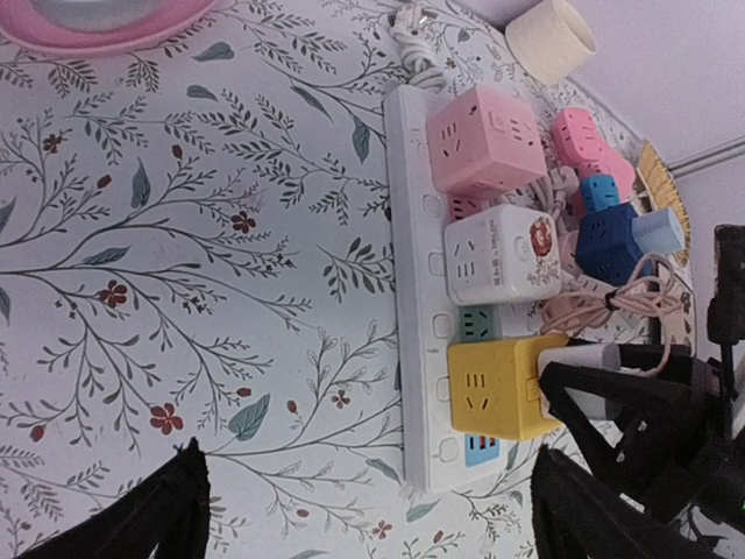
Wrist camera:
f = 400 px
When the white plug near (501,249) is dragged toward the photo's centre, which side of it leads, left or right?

left

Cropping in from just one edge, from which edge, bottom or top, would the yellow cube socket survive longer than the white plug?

top

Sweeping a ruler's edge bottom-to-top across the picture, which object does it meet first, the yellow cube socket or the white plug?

the yellow cube socket

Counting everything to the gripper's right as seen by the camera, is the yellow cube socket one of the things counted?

yes

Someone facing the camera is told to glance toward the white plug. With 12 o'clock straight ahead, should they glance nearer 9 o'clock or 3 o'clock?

9 o'clock

